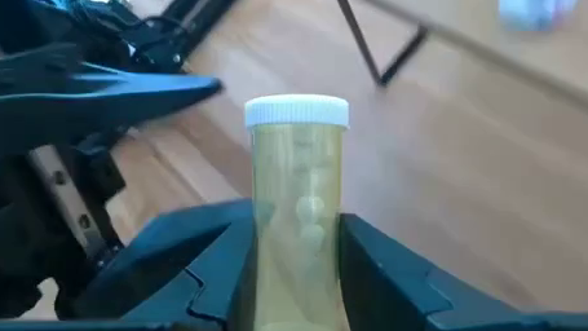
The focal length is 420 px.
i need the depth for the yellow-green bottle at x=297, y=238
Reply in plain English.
The z-distance from the camera to the yellow-green bottle at x=297, y=238 is 0.102 m.
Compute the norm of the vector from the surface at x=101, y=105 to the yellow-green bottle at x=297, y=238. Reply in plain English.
Taking depth into account, the surface at x=101, y=105 and the yellow-green bottle at x=297, y=238 are 0.080 m apart.
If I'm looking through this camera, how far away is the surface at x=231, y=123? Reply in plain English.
In camera coordinates, the surface at x=231, y=123 has a depth of 0.463 m.
